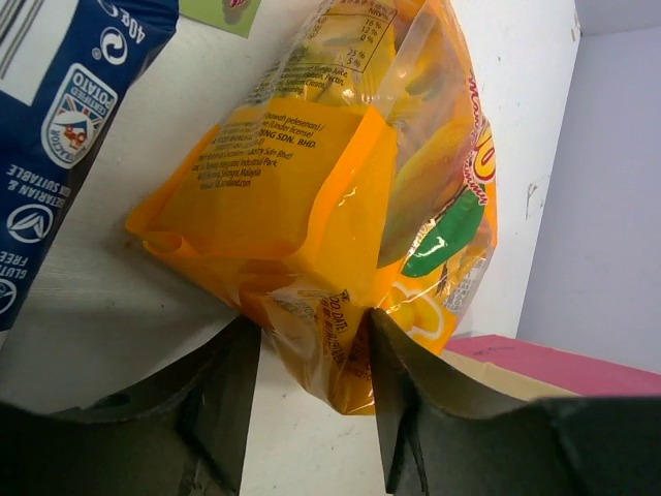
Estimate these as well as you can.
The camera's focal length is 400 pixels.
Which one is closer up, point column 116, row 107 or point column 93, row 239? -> point column 116, row 107
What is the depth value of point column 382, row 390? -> 11.1 cm
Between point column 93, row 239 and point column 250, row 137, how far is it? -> 5.4 cm
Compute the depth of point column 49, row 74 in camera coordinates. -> 6.9 cm
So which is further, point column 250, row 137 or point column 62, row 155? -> point column 250, row 137
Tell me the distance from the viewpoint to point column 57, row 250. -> 10.9 cm
